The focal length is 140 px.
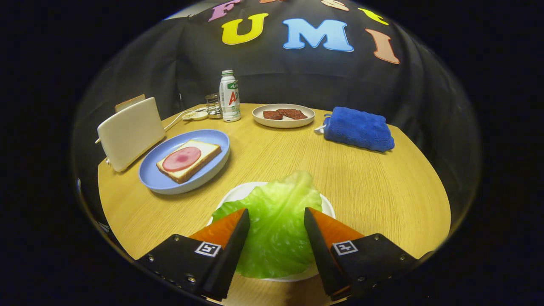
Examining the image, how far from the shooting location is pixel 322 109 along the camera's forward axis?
24.72 inches

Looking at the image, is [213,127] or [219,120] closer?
[213,127]

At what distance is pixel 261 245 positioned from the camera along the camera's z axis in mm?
107

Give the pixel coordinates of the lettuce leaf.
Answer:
[276, 225]

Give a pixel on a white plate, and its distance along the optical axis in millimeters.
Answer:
(238, 193), 182 millimeters

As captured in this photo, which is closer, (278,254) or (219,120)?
(278,254)

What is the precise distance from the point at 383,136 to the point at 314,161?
192 mm

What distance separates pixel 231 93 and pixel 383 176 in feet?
1.57

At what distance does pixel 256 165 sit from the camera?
0.26 metres

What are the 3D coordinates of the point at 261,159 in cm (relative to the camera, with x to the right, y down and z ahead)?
(-2.9, 0.2, 27.3)

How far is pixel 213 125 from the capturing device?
17.35 inches

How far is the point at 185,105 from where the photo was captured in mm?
872

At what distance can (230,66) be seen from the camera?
1.966 feet

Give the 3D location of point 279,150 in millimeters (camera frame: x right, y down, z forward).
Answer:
(6, -19, 300)

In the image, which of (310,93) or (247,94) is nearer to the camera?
(310,93)

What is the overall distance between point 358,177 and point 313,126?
247 mm

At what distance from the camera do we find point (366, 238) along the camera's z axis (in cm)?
6.3

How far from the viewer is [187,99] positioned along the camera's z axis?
32.55 inches

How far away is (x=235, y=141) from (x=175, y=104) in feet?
3.33
